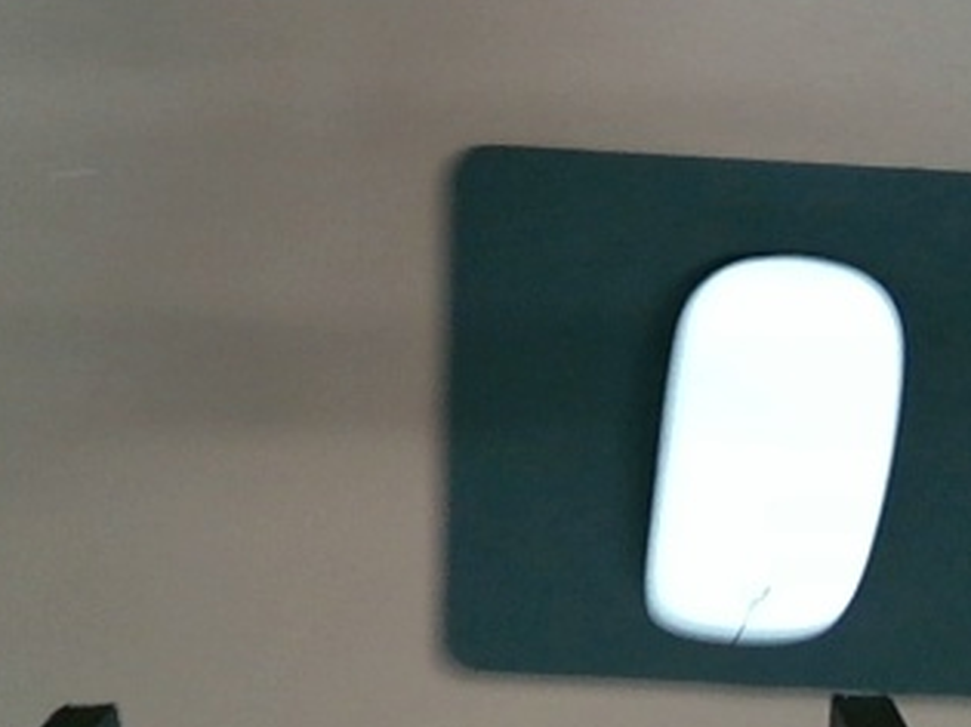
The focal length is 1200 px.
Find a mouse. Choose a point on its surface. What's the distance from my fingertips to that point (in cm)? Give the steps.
Where the fingertips would meet: pixel (483, 720), depth: about 16.4 cm
Mouse: pixel (775, 451), depth: about 31.1 cm
Forward = object depth - fingertip depth = 31.1 - 16.4 = 14.7 cm
Right of the fingertips: about 6.7 cm
Down from the fingertips: about -1.5 cm
Total distance = sqrt(forward^2 + right^2 + down^2) = sqrt(14.7^2 + 6.7^2 + (-1.5)^2) = 16.2 cm
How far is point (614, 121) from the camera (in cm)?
29.5
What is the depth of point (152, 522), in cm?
33.7
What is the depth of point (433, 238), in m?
0.306
